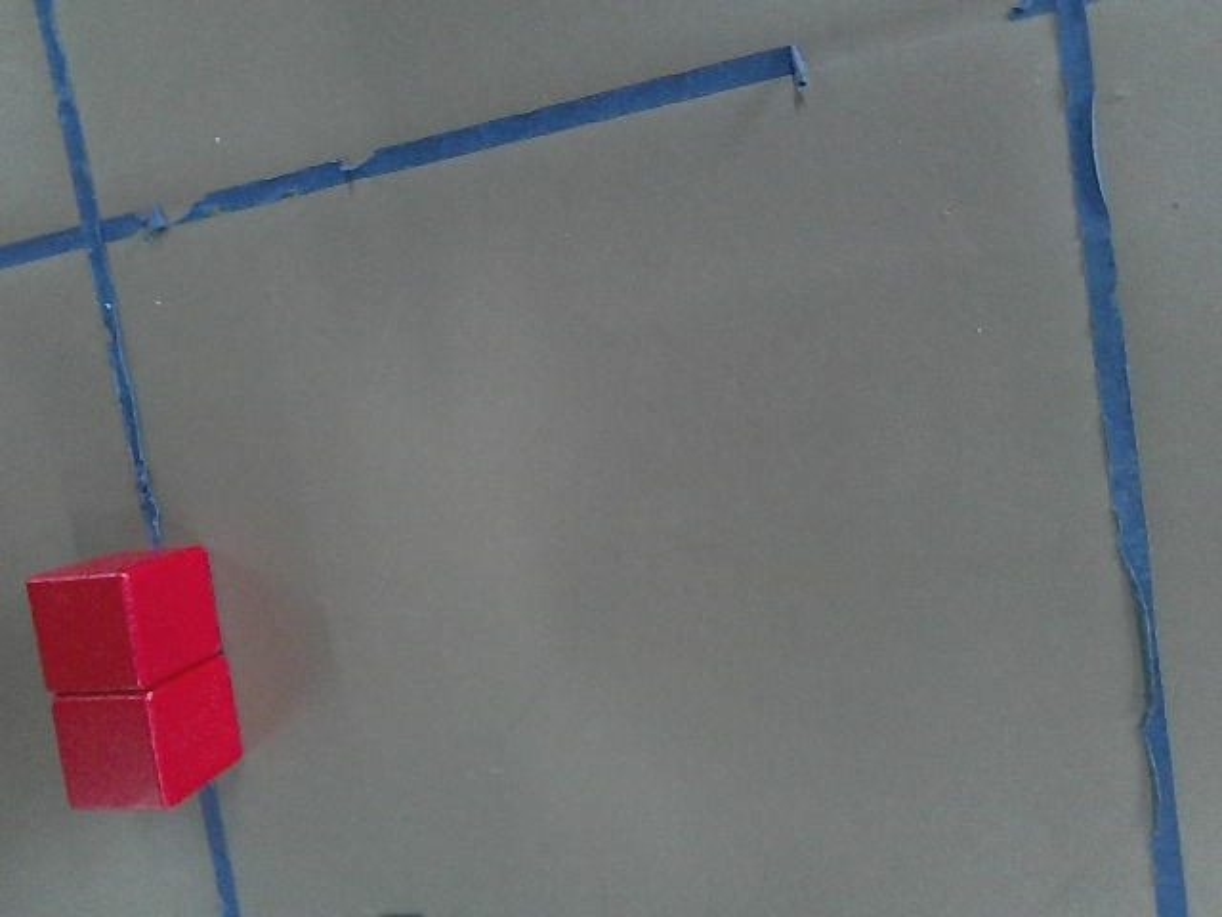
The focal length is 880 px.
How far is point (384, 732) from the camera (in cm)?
38.4
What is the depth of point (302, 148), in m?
0.362
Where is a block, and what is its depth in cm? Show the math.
Position in the image: (138, 749)
Opposite edges: (137, 692), (166, 807)
Span in pixels = √((166 - 137)² + (807 - 692)²) = 119 px
Real span ≈ 4.8 cm
Depth = focal length · real span / span in pixels = 880 · 4.8 / 119 = 35.5 cm
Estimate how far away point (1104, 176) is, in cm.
29.9
